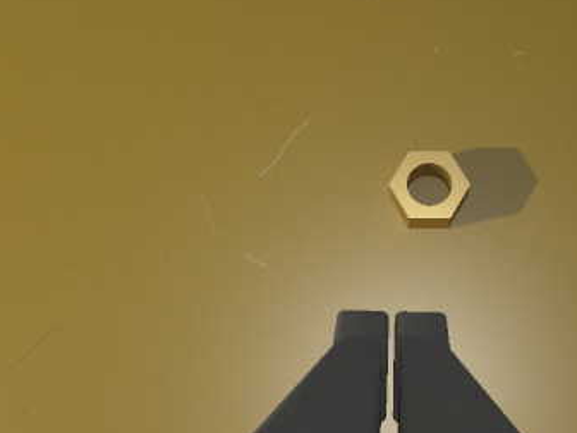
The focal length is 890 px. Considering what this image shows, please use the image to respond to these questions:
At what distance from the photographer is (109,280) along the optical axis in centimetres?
41.9

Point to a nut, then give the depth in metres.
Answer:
[435,169], 0.407 metres

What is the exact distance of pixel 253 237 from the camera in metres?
0.417

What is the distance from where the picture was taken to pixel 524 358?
38.6 cm

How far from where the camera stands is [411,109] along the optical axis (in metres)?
0.428

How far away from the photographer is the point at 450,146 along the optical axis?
420 millimetres

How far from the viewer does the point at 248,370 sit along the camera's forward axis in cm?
39.9
